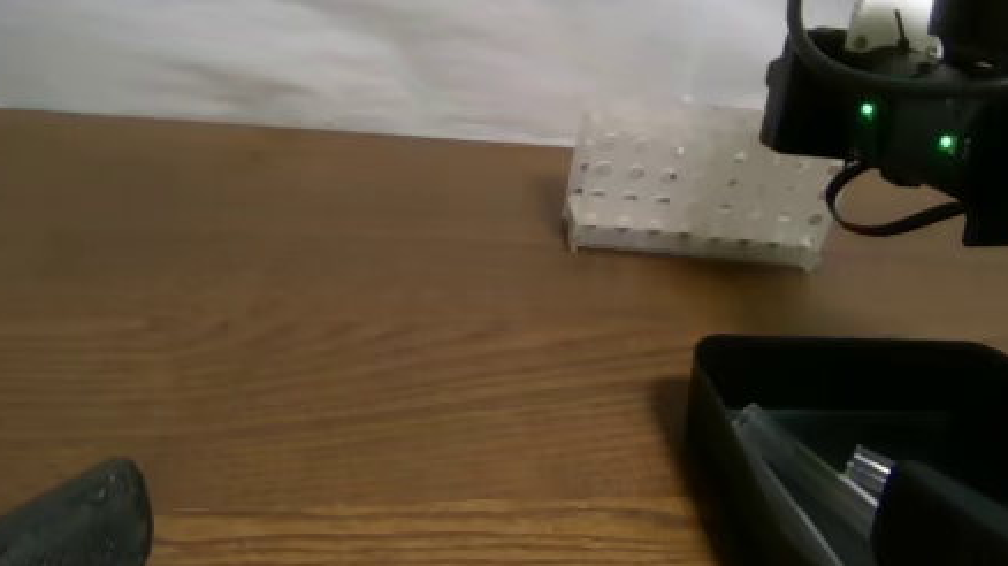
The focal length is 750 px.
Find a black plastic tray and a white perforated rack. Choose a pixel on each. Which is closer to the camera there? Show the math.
Black plastic tray: at (999, 436), depth ≈ 38.5 cm
White perforated rack: at (684, 192), depth ≈ 49.0 cm
Comparison: 38.5 < 49.0
Answer: black plastic tray
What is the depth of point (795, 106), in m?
0.392
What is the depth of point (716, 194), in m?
0.492
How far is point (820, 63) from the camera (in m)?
0.368
